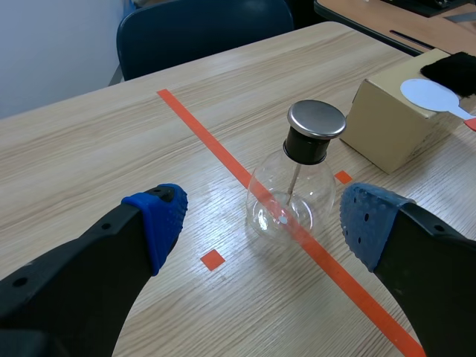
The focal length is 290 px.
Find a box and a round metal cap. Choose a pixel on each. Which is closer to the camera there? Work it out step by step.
Box: at (390, 130), depth ≈ 38.4 cm
Round metal cap: at (316, 119), depth ≈ 23.9 cm
Comparison: 23.9 < 38.4
Closer to the camera: round metal cap
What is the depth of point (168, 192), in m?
0.116
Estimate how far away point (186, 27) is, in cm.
60.4
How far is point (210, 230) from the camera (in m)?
0.343
